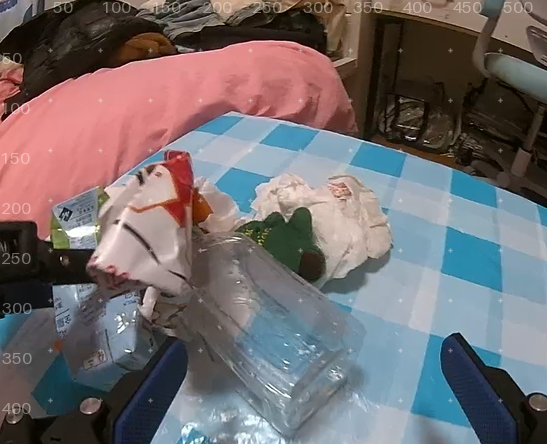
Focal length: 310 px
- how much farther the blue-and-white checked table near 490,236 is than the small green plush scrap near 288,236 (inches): 1.4
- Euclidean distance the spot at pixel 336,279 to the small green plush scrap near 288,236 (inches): 1.9
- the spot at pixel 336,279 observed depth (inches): 8.4
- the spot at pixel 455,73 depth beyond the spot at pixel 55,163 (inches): 35.3
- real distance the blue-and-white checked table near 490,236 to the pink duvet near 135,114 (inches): 17.3
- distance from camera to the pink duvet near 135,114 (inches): 14.9
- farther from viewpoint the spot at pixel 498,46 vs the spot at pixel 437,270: spot at pixel 498,46
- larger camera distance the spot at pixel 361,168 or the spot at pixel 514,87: spot at pixel 514,87
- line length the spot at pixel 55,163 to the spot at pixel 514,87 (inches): 35.4
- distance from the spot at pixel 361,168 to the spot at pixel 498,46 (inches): 33.8
